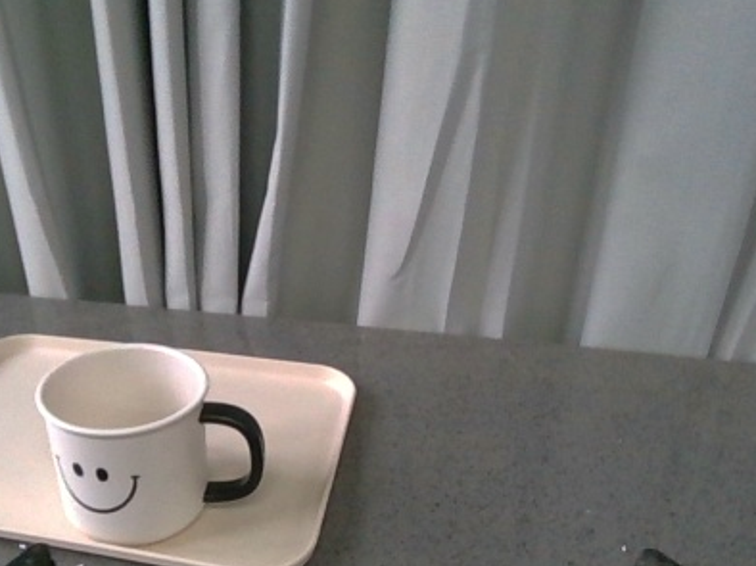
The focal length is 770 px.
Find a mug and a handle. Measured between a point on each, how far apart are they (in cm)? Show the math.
Mug: at (123, 409), depth ≈ 47.5 cm
Handle: at (217, 413), depth ≈ 42.7 cm
Difference in the image plane ≈ 6.2 cm
Depth difference = 47.5 − 42.7 = 4.8 cm
Straight-line distance = √(difference in the image plane² + depth difference²) = √(6.2² + 4.8²) = 7.8 cm
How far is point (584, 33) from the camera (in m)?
0.527
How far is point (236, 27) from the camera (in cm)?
56.0
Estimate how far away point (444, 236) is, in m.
0.609
